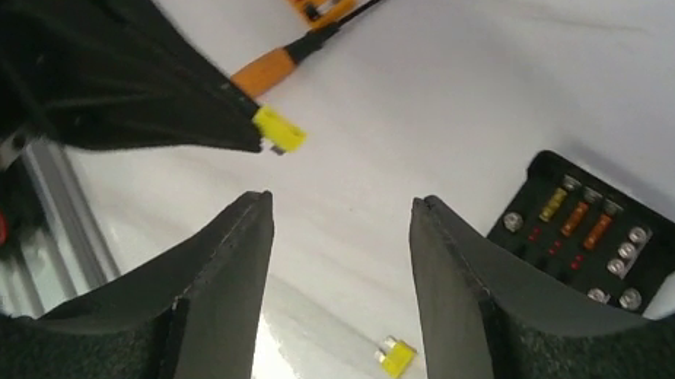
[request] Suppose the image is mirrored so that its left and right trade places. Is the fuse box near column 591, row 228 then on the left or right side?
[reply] Left
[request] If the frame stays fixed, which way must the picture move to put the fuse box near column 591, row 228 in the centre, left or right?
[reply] Left
